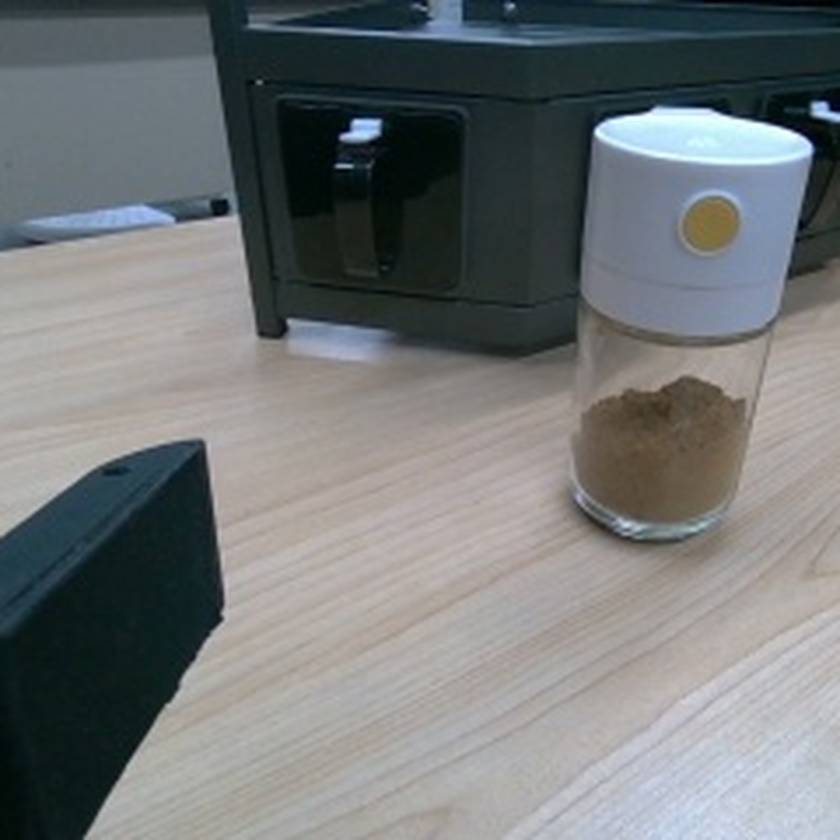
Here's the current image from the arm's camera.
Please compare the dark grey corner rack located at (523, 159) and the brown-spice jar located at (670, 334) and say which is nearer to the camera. The brown-spice jar, I think.
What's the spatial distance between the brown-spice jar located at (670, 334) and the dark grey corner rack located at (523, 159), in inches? About 6.0 inches, straight-line.
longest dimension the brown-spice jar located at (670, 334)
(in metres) My estimate is 0.140 metres.
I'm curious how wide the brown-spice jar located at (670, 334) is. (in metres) The brown-spice jar located at (670, 334): about 0.061 metres.
